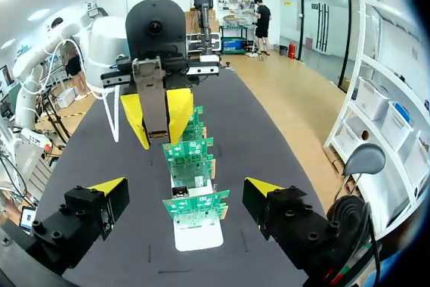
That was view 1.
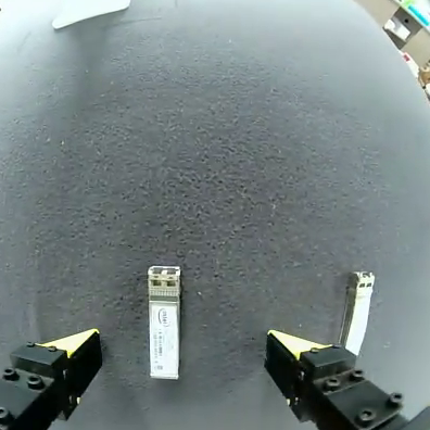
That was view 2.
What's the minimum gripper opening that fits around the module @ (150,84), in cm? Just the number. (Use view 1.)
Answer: 1.4
